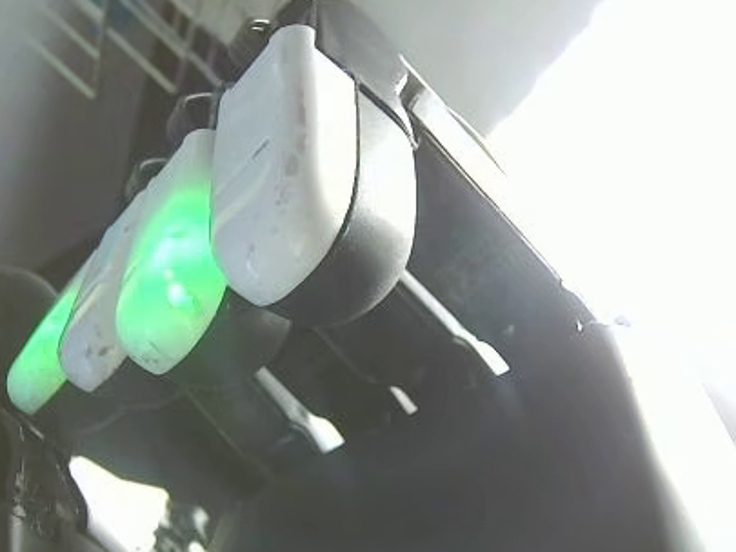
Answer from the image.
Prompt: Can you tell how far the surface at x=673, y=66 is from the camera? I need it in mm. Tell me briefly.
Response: From where the picture was taken, the surface at x=673, y=66 is about 359 millimeters away.

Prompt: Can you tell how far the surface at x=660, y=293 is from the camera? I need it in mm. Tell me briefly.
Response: From where the picture was taken, the surface at x=660, y=293 is about 492 millimeters away.

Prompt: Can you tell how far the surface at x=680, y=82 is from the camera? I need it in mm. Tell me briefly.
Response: From where the picture was taken, the surface at x=680, y=82 is about 364 millimeters away.

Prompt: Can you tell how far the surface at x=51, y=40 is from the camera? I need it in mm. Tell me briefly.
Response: From where the picture was taken, the surface at x=51, y=40 is about 398 millimeters away.

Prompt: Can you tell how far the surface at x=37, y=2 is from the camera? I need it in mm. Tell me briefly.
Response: From where the picture was taken, the surface at x=37, y=2 is about 361 millimeters away.

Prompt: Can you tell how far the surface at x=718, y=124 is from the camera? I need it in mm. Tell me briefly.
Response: From where the picture was taken, the surface at x=718, y=124 is about 377 millimeters away.

